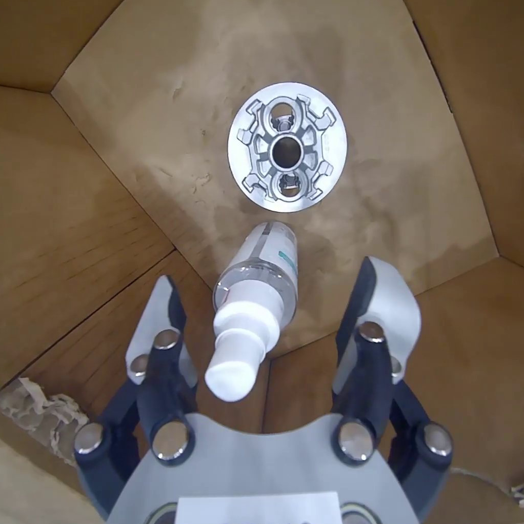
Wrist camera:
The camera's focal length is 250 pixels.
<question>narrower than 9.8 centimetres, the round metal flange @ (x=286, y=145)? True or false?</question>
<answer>true</answer>
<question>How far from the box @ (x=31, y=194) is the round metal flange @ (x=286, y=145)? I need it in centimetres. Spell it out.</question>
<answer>fifteen centimetres</answer>
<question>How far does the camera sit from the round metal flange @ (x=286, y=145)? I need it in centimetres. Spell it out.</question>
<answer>sixteen centimetres</answer>
